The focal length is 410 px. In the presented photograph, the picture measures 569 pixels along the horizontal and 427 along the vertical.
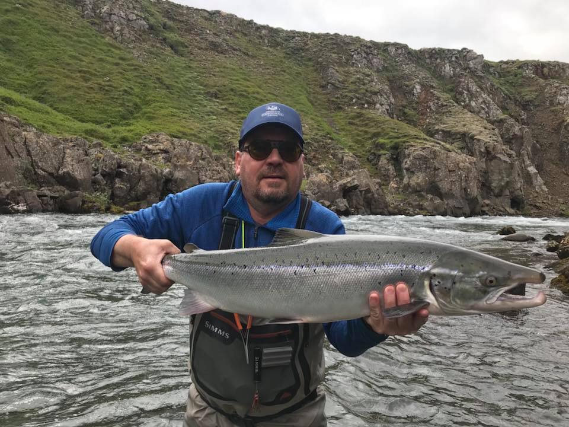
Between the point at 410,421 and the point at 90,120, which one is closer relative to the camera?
the point at 410,421

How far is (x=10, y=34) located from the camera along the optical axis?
73.1 m

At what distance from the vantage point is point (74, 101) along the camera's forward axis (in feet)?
201

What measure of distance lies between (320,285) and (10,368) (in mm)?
5067

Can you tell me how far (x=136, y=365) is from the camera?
598 cm

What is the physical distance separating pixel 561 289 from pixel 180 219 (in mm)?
11574

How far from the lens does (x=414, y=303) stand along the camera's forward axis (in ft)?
8.64

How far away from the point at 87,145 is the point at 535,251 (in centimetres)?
3627

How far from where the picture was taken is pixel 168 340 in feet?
23.0

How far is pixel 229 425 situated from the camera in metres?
2.87

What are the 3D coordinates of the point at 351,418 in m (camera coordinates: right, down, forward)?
(0.81, 2.45, 4.88)

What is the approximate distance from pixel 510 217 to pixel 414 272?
62.3 m

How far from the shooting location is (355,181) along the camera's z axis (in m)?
50.5

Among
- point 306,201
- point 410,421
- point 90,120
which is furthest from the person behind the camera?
point 90,120

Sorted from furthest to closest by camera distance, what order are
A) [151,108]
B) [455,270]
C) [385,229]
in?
[151,108] → [385,229] → [455,270]

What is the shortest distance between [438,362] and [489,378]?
803 millimetres

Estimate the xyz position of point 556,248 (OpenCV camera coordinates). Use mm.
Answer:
(12931, 1678, 19391)

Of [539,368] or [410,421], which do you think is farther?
[539,368]

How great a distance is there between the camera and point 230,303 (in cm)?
278

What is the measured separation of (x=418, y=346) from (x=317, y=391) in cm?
478

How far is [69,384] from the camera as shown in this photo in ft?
17.1

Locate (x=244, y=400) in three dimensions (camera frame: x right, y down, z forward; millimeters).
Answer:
(-267, 1245, 2721)

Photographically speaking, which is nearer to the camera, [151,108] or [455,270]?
[455,270]
